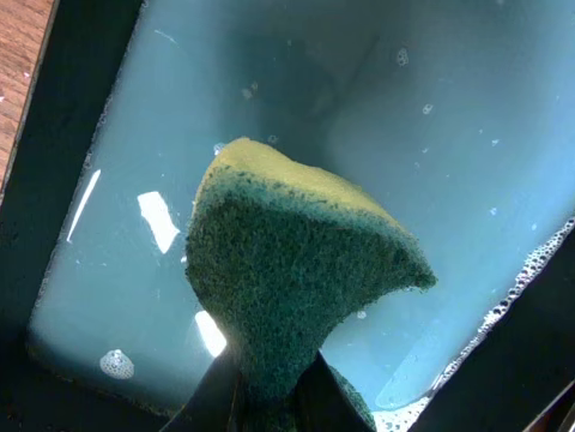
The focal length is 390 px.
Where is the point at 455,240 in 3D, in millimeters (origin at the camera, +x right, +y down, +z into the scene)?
(65, 10, 155)

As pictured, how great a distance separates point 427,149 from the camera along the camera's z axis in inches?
5.55

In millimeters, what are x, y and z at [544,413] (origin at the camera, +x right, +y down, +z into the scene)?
(89, 68, 137)

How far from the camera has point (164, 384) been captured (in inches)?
6.73

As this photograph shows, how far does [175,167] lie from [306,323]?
0.273ft

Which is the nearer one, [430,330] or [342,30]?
[342,30]

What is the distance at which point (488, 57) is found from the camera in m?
0.131

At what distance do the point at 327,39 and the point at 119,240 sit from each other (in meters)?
0.103

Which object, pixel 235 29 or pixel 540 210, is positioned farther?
pixel 540 210

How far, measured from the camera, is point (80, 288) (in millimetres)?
151

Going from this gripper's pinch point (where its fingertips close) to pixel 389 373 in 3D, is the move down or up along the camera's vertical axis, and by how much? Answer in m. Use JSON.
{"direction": "down", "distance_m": 0.037}

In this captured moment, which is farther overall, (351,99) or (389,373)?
(389,373)

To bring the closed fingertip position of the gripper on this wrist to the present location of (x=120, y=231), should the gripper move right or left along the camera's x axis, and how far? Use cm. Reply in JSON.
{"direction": "left", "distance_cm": 5.8}

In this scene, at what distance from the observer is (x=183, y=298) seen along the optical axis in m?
0.156

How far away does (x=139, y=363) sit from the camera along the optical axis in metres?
0.166

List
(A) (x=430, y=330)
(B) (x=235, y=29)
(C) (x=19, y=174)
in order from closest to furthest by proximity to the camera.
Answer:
1. (C) (x=19, y=174)
2. (B) (x=235, y=29)
3. (A) (x=430, y=330)

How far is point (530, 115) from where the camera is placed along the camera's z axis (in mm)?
139

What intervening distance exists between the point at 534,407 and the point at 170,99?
0.165 meters

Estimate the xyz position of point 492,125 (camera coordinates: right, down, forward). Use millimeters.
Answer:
(72, -32, 139)

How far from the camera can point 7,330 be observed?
137 millimetres

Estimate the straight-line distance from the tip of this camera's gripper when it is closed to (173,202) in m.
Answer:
0.071

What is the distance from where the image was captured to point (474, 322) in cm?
16.9

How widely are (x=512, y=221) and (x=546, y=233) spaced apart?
16 mm

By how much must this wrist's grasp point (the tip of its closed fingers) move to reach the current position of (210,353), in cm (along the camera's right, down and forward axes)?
(-2.8, 2.5, 7.1)

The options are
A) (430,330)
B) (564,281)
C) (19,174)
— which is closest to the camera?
(19,174)

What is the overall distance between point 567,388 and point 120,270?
0.539 ft

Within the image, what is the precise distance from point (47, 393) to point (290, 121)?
0.146 meters
